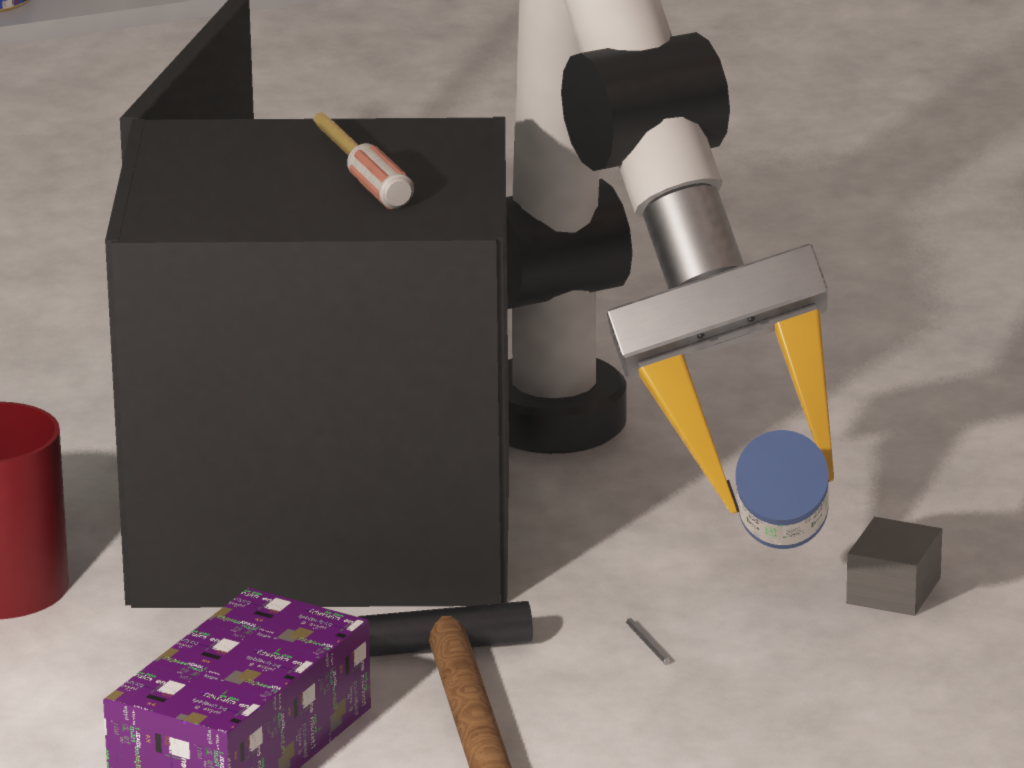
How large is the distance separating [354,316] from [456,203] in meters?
0.10

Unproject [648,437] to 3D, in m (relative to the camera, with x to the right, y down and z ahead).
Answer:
(0.096, 0.038, 3.073)

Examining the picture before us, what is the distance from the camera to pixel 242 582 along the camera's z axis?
2.84 meters

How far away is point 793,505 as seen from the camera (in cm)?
271.2

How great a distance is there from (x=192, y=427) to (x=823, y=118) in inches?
38.26

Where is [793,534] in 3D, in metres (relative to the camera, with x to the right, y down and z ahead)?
(0.178, 0.095, 2.752)

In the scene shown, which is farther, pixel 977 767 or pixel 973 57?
pixel 973 57

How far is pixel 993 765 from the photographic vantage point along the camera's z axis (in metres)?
2.66

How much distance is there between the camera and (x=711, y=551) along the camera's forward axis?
114.78 inches

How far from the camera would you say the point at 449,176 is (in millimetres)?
2832

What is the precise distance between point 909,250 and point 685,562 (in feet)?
1.80

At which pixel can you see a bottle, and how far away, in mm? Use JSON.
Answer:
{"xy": [782, 489], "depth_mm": 2715}

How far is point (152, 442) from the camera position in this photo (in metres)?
2.80

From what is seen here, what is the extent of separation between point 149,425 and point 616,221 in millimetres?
400

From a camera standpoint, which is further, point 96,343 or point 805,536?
point 96,343

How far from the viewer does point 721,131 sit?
2840 millimetres

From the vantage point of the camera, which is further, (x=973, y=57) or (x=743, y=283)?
(x=973, y=57)

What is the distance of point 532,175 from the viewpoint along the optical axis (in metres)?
2.98

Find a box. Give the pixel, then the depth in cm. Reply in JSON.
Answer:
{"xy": [244, 689], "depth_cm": 262.2}
